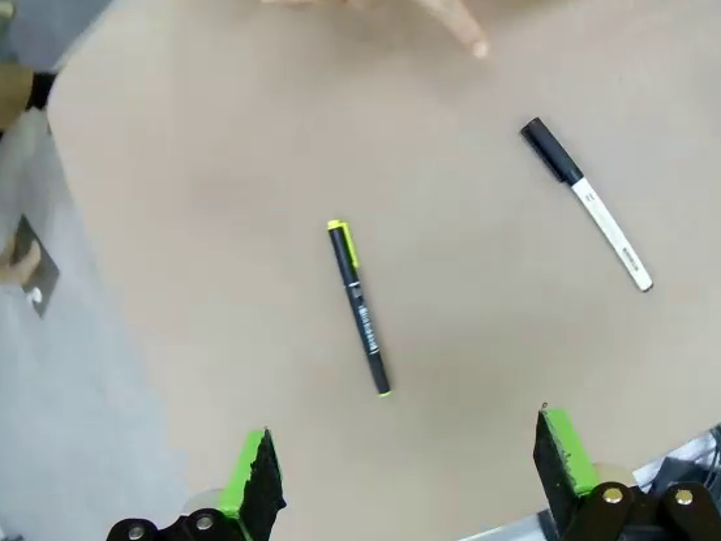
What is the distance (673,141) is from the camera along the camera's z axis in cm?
26.6

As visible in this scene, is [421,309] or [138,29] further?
[138,29]

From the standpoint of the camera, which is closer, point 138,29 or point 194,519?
point 194,519

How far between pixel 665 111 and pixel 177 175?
38.6 cm

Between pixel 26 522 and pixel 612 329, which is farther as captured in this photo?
pixel 26 522

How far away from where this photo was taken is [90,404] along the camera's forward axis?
165.1cm

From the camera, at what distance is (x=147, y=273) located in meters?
0.402

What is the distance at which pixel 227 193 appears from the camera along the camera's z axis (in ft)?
1.208

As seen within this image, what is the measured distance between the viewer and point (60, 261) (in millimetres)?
1597

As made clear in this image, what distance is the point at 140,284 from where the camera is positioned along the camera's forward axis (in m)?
0.407

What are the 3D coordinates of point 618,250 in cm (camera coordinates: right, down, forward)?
(17.3, -1.4, 28.4)

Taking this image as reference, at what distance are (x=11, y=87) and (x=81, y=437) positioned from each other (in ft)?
4.701

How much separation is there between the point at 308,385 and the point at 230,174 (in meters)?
0.180

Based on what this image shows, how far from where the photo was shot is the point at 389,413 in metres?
0.348

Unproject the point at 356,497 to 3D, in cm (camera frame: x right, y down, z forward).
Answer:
(-0.4, 19.0, 36.5)

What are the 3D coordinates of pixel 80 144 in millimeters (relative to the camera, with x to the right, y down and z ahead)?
(-291, -133, 419)

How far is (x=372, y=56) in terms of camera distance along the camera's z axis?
322 mm

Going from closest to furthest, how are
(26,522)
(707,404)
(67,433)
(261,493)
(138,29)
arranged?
(261,493) → (707,404) → (138,29) → (67,433) → (26,522)

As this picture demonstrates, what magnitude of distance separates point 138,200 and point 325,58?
0.211 meters

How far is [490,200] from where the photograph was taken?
309 millimetres

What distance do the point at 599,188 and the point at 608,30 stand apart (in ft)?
0.381

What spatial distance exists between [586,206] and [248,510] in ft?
0.913

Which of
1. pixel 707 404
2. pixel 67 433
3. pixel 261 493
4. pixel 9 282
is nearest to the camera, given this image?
pixel 261 493
